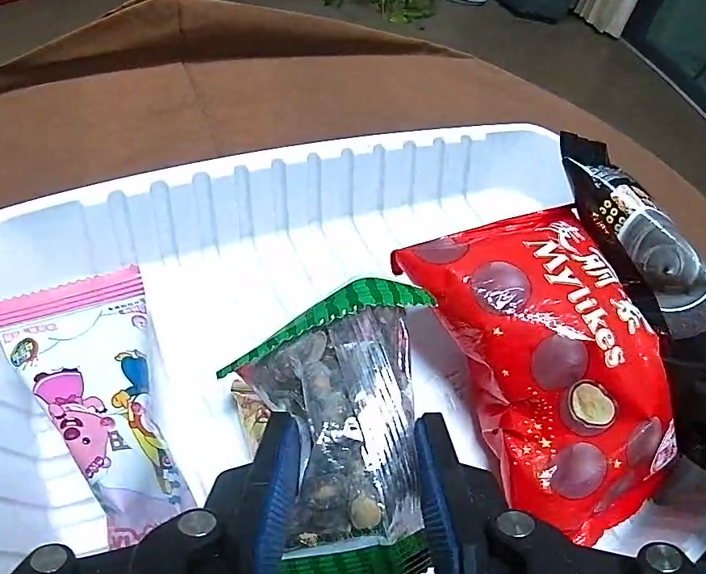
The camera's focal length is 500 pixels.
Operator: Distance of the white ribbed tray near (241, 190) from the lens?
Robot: 7.7 inches
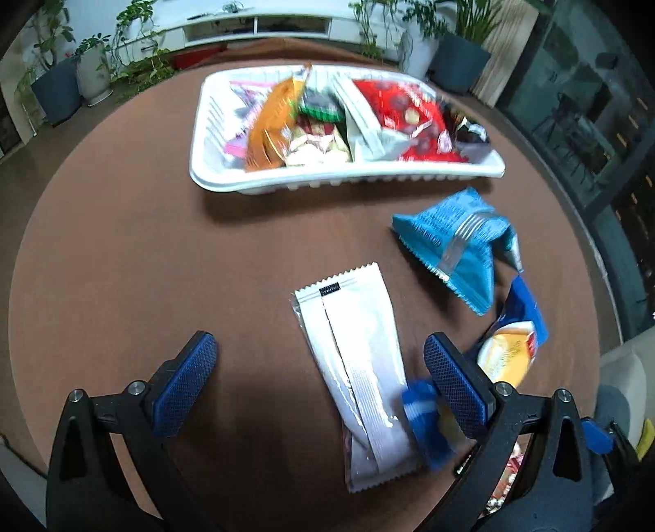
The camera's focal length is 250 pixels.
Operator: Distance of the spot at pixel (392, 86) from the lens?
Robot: 8.2 inches
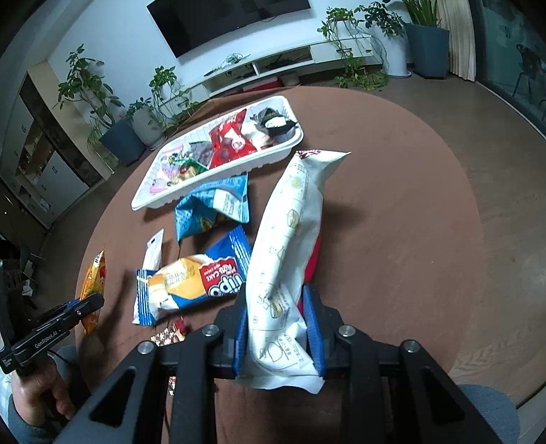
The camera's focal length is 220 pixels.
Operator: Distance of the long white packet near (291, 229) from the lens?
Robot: 4.5 inches
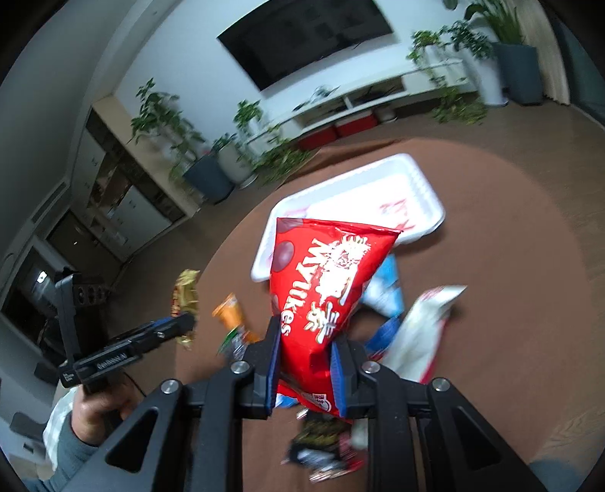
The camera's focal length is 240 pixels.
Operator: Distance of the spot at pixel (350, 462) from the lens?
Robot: 5.0 inches
